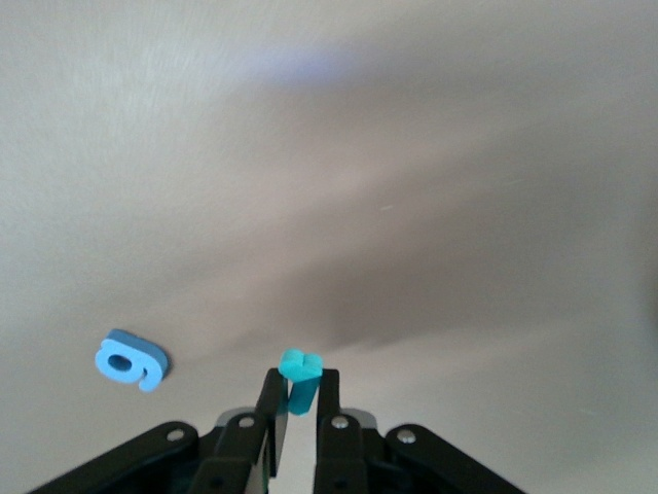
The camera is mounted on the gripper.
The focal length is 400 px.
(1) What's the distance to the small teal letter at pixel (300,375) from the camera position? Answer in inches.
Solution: 6 inches
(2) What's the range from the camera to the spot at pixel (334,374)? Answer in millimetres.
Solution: 152 millimetres
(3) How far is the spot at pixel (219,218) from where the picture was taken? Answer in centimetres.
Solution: 17 centimetres
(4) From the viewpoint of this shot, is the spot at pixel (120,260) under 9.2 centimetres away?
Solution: Nope
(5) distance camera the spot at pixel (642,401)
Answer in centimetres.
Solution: 22 centimetres
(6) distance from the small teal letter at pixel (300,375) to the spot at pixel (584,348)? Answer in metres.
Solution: 0.15 metres
